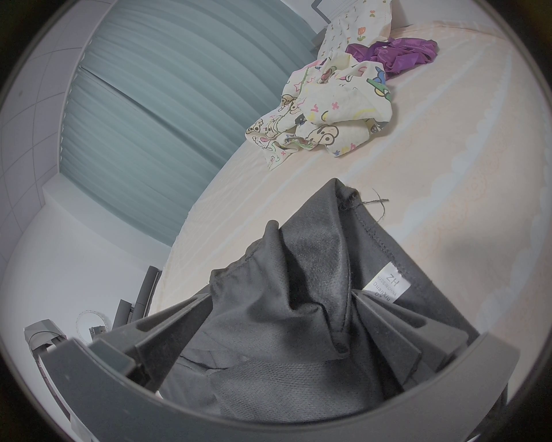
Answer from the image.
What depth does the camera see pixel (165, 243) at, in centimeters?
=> Approximately 210.4cm
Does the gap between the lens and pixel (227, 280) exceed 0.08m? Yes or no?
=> Yes
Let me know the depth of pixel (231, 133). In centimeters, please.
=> Approximately 126.5cm
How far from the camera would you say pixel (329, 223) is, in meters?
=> Approximately 0.103m
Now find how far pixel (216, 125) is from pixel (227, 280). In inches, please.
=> Approximately 58.8in
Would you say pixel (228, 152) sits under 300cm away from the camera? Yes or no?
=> Yes
